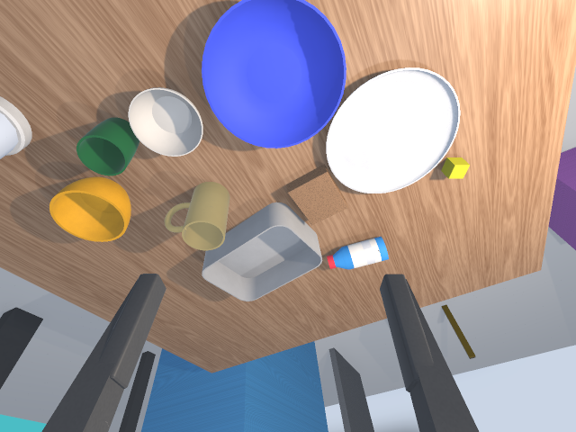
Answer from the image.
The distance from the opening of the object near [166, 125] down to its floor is 0.033 m.
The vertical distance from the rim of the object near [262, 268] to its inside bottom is 0.062 m.
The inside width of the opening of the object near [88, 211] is 0.101 m.
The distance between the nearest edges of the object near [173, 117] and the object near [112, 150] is 0.013 m.
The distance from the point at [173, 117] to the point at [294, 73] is 0.186 m.
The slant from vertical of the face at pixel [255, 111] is 62 degrees.
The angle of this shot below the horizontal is 49 degrees.
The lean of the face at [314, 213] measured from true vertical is 90 degrees.
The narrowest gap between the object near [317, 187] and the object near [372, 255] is 0.106 m.
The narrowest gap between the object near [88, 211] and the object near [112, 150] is 0.045 m.
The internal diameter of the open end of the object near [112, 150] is 0.055 m.
